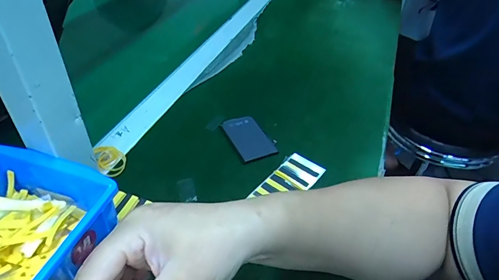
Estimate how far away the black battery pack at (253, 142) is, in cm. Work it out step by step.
Endpoints: (235, 118), (262, 158)
Real size: about 6.1 cm
Size in the image = sqrt((262 - 235)^2 + (158 - 118)^2) = 48 px
Focal length: about 350 px
Distance = focal length * real size / size in the image = 350 * 6.1 / 48 = 44.5 cm
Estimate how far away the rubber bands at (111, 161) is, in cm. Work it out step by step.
Endpoints: (95, 160), (126, 160)
Real size: about 3.7 cm
Size in the image = 126 - 95 = 31 px
Distance = focal length * real size / size in the image = 350 * 3.7 / 31 = 41.8 cm
